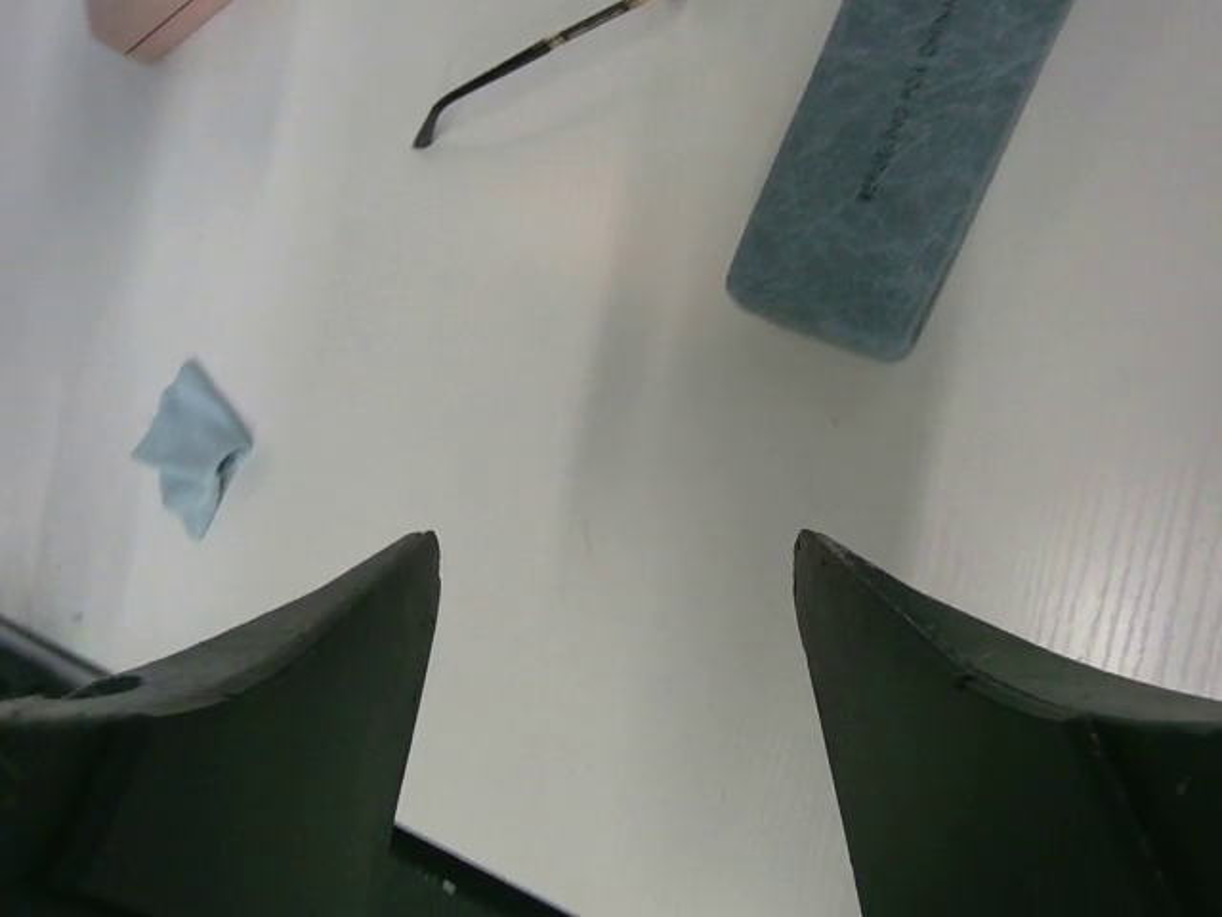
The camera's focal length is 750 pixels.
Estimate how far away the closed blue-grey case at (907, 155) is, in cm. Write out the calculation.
Physical span ~ 6.9 cm
Opposite edges: (799, 105), (986, 191)
Span in pixels = sqrt((986 - 799)**2 + (191 - 105)**2) = 206 px
Depth = focal length * physical span / span in pixels = 750 * 6.9 / 206 = 25.1 cm
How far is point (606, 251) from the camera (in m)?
0.32
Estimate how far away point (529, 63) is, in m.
0.34
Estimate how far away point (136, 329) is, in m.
0.46
